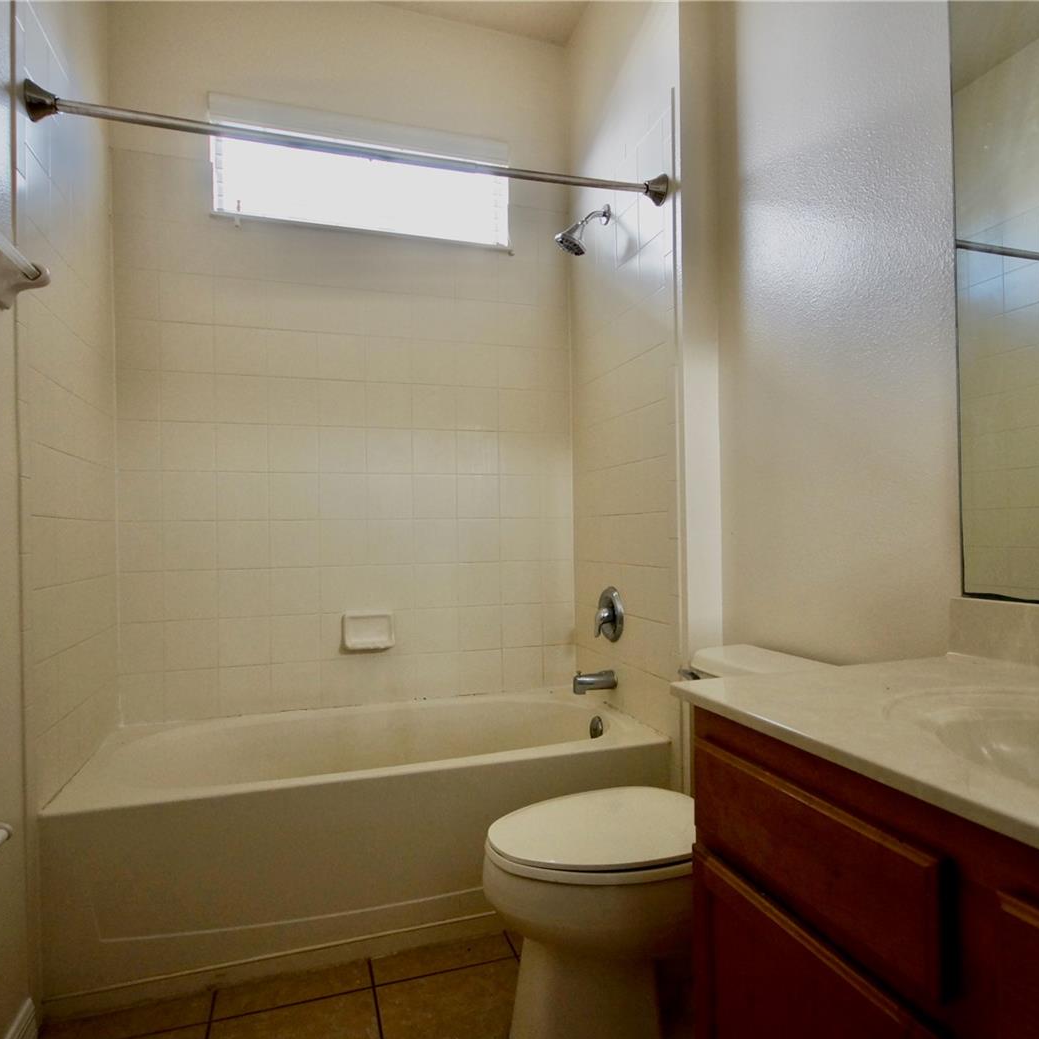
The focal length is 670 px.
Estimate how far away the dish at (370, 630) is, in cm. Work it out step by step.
Opposite edges: (340, 633), (394, 633)
Actual span ~ 18.0 cm
Apparent span = 394 - 340 = 54 px
Depth = focal length * actual span / apparent span = 670 * 18.0 / 54 = 223.3 cm
